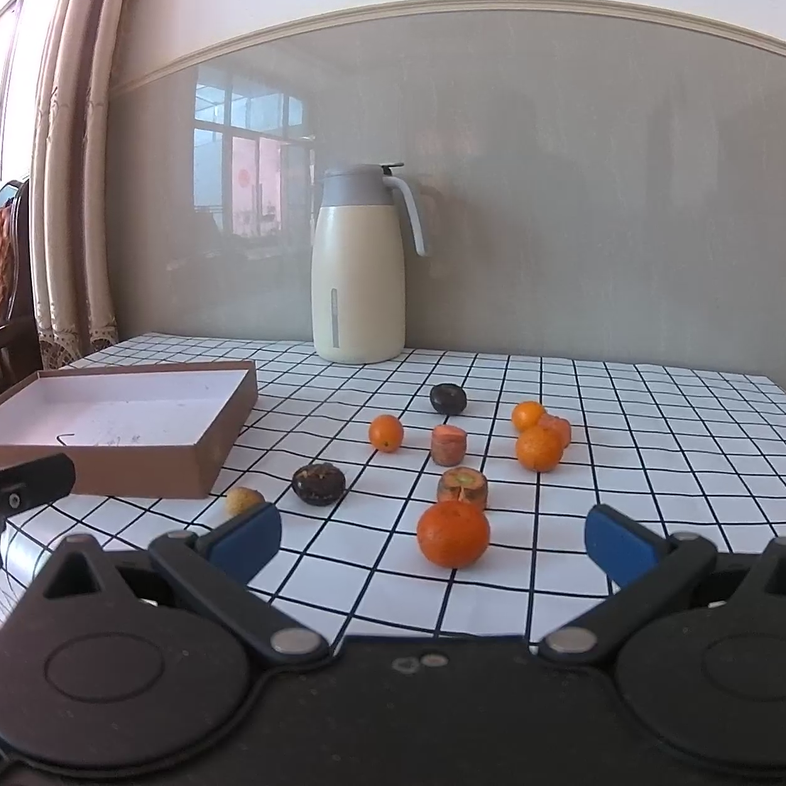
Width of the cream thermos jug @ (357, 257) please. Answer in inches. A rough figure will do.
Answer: Approx. 5 in
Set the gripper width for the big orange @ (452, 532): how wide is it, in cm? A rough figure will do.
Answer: Approx. 4 cm
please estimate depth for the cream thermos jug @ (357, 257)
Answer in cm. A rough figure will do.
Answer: Approx. 59 cm
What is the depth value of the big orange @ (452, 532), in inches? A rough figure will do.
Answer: Approx. 10 in
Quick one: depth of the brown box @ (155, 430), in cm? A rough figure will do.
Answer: Approx. 42 cm
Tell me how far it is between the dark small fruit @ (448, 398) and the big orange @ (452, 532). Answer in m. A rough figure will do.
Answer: Approx. 0.23 m
